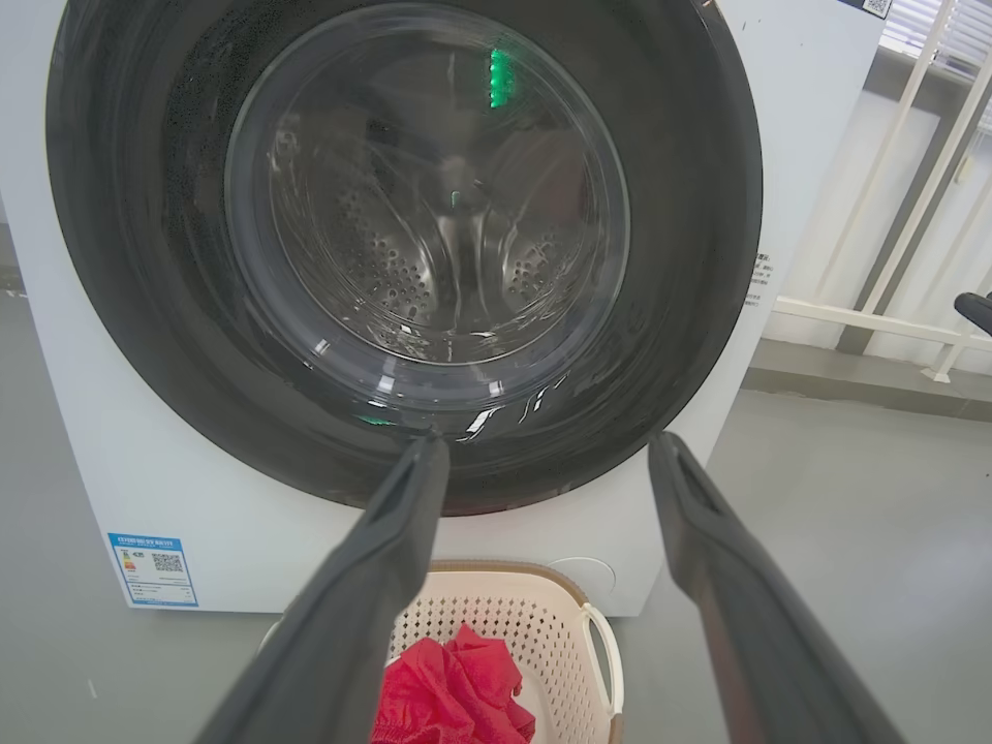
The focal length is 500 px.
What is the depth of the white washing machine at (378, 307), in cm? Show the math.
Real size ≈ 58.4 cm
Endpoints: (32, 307), (770, 307)
Apparent size = 770 - 32 = 738 px
Depth = focal length · real size / apparent size = 500 · 58.4 / 738 = 39.6 cm
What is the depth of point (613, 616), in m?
0.619
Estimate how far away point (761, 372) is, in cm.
140.2
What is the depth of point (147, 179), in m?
0.305
